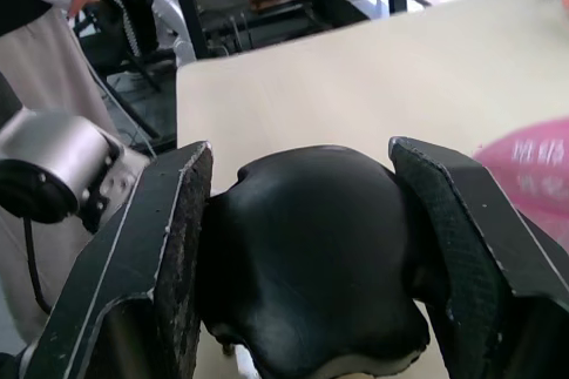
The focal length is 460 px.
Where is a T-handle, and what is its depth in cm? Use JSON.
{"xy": [310, 273], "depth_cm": 7.0}
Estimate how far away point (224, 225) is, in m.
0.081
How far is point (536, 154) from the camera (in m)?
0.288
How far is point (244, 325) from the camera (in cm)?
7.1
